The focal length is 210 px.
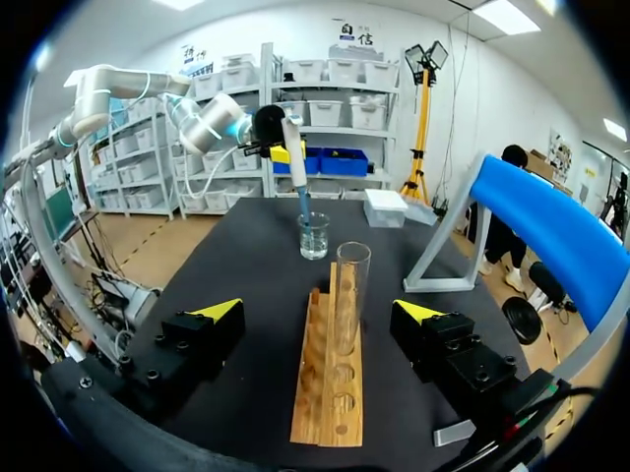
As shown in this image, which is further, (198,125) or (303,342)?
(198,125)

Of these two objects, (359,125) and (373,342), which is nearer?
(373,342)

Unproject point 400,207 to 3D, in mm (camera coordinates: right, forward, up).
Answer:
(217, 527, 59)

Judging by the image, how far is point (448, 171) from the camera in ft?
7.163

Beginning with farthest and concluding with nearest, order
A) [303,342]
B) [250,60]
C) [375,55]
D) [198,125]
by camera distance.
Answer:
[375,55] → [250,60] → [198,125] → [303,342]

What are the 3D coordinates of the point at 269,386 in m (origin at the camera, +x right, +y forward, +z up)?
(-0.064, 0.205, -0.202)

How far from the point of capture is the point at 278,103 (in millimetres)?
1547

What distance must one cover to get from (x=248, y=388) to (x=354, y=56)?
254.7cm

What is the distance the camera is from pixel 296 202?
0.701 metres

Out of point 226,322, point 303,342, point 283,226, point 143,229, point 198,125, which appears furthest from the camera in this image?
point 143,229

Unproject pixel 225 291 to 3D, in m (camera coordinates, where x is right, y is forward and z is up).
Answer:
(-0.174, 0.348, -0.115)

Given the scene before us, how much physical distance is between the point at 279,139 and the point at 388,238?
35.3 cm

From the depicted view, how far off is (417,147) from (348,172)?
65.6 centimetres

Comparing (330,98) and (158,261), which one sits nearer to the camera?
(158,261)

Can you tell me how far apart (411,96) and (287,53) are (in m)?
1.447

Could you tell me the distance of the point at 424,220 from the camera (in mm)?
545

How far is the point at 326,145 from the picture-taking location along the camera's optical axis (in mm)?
2224

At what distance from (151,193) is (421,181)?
3.348m

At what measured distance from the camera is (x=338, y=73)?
1393 millimetres

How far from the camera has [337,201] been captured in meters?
0.715

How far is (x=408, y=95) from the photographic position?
1792mm

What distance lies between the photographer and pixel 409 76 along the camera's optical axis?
1.649 meters

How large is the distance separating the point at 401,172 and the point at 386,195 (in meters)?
1.908
